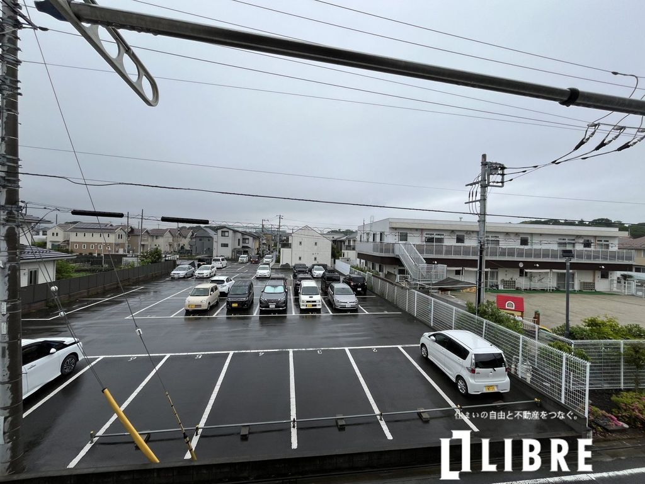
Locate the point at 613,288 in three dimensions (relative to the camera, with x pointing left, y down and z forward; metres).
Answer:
(-27.50, 4.37, 27.75)

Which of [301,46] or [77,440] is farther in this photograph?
[77,440]

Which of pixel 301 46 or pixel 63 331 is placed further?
pixel 63 331

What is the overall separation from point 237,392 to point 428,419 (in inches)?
180

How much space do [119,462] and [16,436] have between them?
1.63 metres

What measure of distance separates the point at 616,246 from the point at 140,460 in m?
39.9

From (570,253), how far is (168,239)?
7693 cm

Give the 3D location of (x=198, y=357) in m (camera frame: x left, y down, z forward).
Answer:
(4.12, 3.82, 9.73)

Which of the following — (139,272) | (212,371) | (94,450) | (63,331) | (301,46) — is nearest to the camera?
(301,46)

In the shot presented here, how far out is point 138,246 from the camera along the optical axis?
61969 millimetres

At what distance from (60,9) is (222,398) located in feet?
24.5

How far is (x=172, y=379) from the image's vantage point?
820cm

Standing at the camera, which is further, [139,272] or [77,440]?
[139,272]

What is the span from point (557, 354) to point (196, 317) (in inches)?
570

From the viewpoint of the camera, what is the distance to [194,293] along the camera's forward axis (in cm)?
1642

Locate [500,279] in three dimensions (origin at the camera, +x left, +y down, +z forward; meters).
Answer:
(-16.13, 3.40, 26.64)

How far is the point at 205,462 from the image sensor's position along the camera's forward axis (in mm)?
4848

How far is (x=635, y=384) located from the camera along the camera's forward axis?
744 cm

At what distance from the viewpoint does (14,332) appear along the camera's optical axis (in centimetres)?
480

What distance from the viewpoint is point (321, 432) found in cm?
590

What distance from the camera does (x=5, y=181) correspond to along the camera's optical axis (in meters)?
4.55

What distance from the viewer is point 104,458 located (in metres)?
5.16

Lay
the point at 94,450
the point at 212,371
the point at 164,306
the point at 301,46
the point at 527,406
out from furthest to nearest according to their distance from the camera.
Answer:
the point at 164,306 → the point at 212,371 → the point at 527,406 → the point at 94,450 → the point at 301,46
